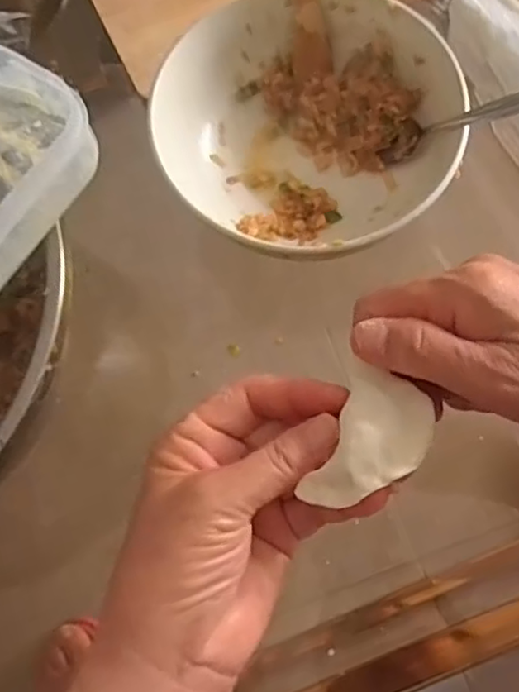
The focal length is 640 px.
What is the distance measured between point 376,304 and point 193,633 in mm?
139

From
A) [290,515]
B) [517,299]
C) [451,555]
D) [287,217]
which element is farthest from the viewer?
[451,555]

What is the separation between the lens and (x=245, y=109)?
0.43 meters

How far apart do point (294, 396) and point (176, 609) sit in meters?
0.09

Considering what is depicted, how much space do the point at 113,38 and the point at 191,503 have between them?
368 millimetres

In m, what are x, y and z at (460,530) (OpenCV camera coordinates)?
(0.231, 0.211, 0.718)

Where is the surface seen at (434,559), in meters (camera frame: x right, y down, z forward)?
(0.202, 0.245, 0.724)

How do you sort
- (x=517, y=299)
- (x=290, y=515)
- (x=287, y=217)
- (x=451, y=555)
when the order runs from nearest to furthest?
(x=517, y=299), (x=290, y=515), (x=287, y=217), (x=451, y=555)

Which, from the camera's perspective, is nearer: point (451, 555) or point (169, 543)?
point (169, 543)

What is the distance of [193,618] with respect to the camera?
9.05 inches

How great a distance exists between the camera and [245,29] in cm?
40.9

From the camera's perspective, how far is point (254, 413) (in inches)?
10.64

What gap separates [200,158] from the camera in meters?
0.40

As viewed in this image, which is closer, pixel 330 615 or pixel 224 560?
pixel 224 560

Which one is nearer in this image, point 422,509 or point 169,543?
point 169,543

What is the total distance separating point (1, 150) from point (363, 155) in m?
0.21

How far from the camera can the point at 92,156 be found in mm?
311

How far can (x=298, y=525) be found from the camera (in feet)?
0.89

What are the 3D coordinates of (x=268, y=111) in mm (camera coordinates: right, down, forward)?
(6, -158, 426)

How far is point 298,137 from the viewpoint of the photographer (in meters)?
0.42

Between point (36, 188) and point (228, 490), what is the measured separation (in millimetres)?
155

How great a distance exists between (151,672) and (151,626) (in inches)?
0.69

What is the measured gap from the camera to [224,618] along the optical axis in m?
0.24
